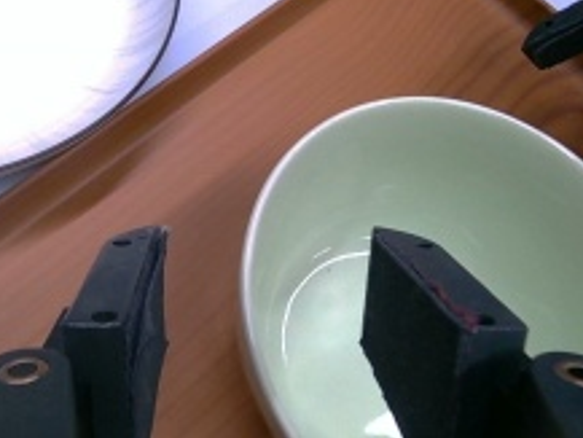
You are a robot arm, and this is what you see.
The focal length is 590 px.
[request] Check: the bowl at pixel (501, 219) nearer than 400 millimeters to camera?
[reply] yes
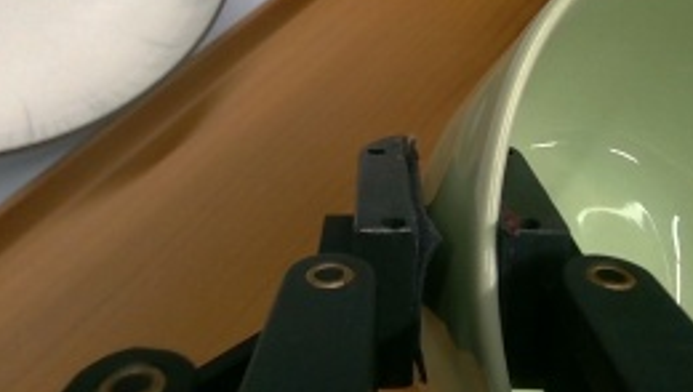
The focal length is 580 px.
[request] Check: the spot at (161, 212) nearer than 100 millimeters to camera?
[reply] no
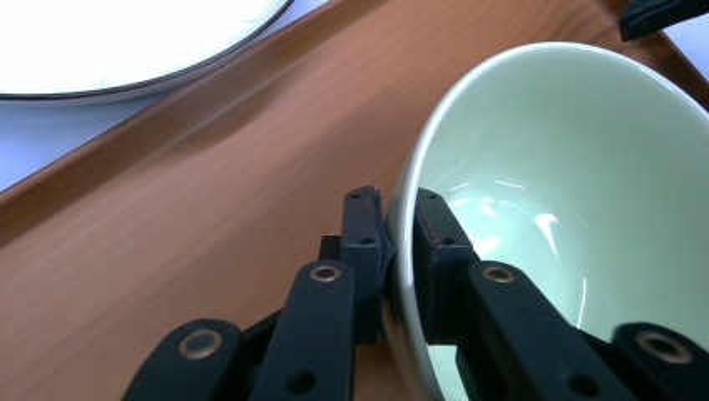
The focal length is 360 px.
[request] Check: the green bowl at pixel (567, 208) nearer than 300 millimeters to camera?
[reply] yes
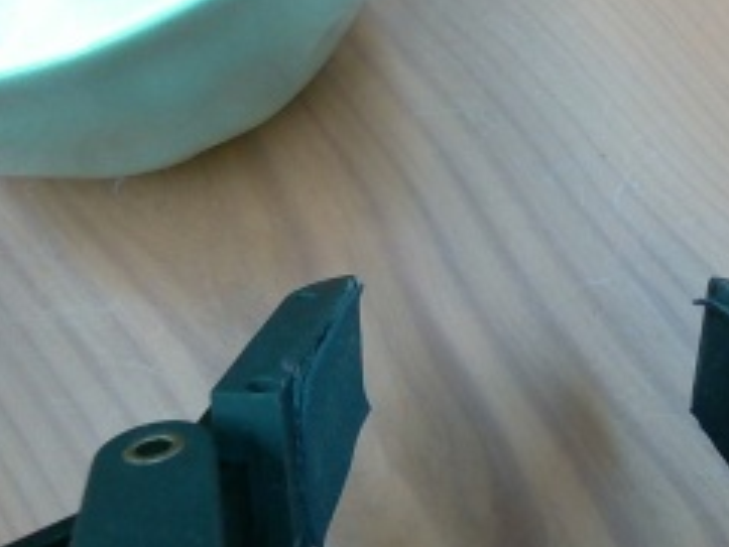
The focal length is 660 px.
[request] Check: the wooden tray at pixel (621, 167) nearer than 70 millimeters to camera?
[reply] no
